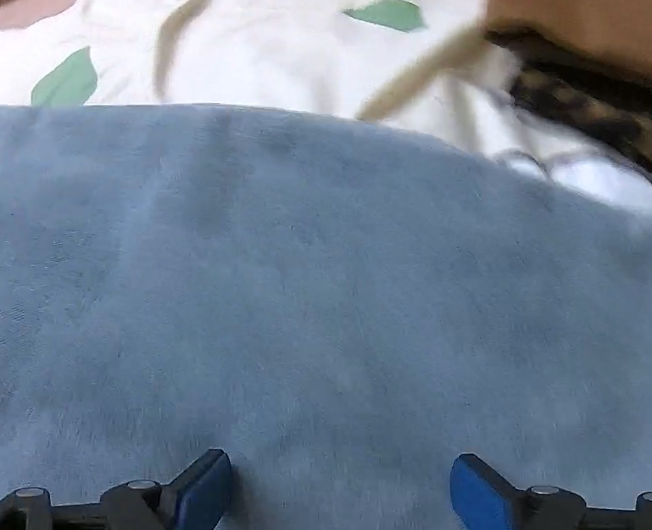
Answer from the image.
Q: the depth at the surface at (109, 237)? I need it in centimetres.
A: 19.5 cm.
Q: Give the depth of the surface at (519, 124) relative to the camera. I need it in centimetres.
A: 22.0 cm.
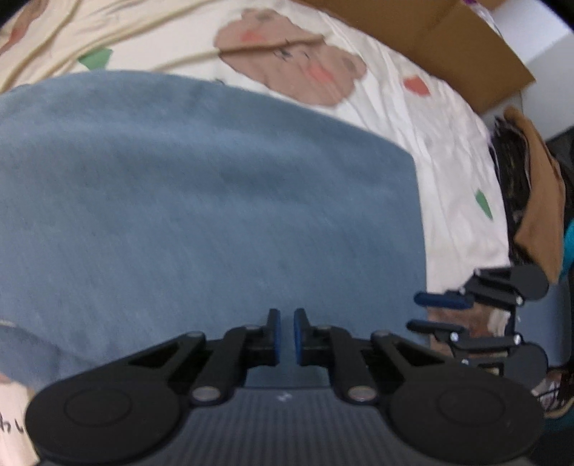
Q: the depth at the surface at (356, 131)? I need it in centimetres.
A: 24.6 cm.
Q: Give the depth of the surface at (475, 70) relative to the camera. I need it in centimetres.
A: 35.4 cm.
